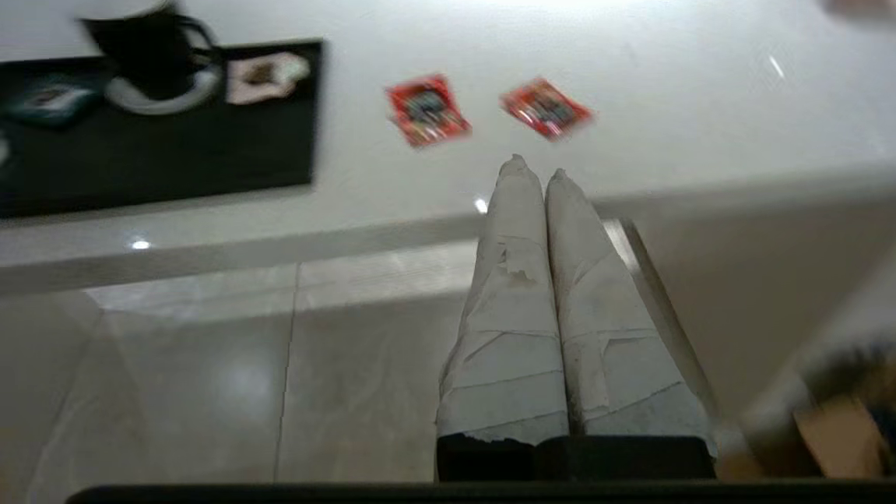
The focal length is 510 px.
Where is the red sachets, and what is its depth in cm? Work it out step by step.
Pixel: (426, 109)
Endpoints: (393, 121), (454, 102)
Size in pixels = sqrt((454 - 393)**2 + (121 - 102)**2) = 64 px
Physical size ~ 6.7 cm
Distance = focal length * physical size / size in pixels = 510 * 6.7 / 64 = 53.4 cm
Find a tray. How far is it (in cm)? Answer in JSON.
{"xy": [154, 161], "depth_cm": 47.1}
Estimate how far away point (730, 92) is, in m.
0.576
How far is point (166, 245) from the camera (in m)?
0.407
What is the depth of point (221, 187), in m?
0.440
